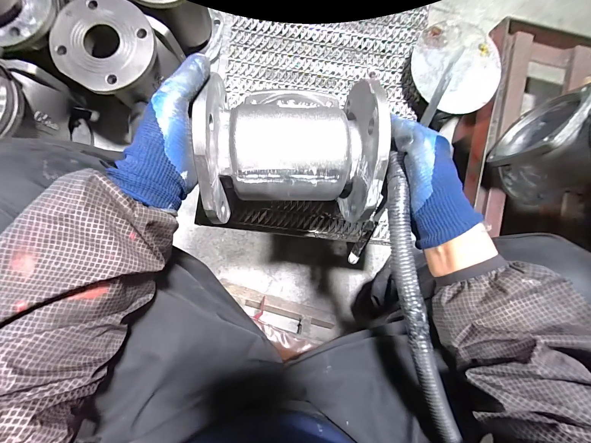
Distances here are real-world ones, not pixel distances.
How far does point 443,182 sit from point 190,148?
0.239m

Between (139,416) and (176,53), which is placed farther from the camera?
(176,53)

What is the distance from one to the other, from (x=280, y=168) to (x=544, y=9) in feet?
3.258

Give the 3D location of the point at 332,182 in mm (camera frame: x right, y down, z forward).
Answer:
(44, -46, 304)

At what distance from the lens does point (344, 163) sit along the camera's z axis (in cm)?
29.3

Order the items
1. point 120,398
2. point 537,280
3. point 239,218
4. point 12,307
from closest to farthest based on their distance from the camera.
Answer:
1. point 12,307
2. point 537,280
3. point 120,398
4. point 239,218

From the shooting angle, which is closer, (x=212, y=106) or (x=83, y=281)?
(x=83, y=281)

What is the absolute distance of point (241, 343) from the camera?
338 millimetres

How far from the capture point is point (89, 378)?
7.70 inches

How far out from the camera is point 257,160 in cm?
28.4

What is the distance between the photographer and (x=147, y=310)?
264 mm

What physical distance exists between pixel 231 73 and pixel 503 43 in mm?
602

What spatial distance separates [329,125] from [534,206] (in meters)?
0.610

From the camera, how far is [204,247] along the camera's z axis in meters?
0.652

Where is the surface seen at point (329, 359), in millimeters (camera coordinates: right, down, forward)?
(42, 171, 318)

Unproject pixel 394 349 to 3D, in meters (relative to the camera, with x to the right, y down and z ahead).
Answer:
(0.119, 0.153, 0.308)

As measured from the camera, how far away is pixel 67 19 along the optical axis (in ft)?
1.522

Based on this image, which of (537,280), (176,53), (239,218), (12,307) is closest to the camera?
(12,307)

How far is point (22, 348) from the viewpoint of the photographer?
16.8 centimetres

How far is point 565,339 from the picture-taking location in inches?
7.44

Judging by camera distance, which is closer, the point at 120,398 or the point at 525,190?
the point at 120,398

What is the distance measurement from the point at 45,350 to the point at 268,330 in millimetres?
299

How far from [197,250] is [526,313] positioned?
0.619 metres
